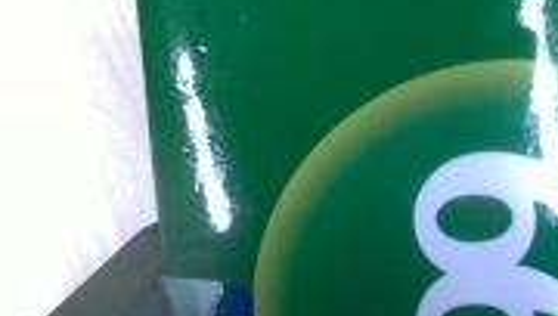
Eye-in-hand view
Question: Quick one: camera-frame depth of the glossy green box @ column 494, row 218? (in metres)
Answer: The estimated depth of the glossy green box @ column 494, row 218 from the camera is 0.069 m.

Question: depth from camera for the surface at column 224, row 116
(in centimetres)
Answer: Measured from the camera, the surface at column 224, row 116 is 7.6 cm away.

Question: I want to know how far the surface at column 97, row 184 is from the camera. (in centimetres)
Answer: The depth of the surface at column 97, row 184 is 19.3 cm.

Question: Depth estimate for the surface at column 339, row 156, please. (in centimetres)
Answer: Looking through the camera, the surface at column 339, row 156 is about 7.2 cm away.

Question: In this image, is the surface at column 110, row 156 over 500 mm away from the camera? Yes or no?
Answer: No

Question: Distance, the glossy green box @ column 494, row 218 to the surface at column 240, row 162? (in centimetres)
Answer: As the crow flies, the glossy green box @ column 494, row 218 to the surface at column 240, row 162 is 2.8 cm.

